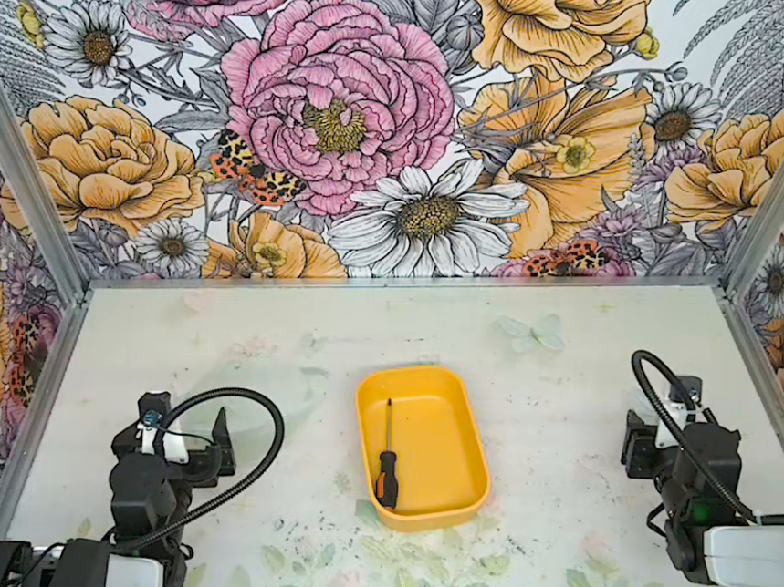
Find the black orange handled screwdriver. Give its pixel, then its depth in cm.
(387, 493), 94.5 cm
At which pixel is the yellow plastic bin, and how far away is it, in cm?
(426, 417), 105.6 cm
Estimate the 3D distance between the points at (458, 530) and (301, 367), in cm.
37.0
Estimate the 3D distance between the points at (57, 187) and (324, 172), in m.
0.434
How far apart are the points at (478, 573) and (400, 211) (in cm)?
59.0
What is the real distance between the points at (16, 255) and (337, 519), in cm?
65.5
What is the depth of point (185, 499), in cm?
80.0
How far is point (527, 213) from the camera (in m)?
1.172
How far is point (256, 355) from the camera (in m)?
1.137
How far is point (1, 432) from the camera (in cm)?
104.2
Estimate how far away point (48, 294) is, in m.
1.200
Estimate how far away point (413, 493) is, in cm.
97.0
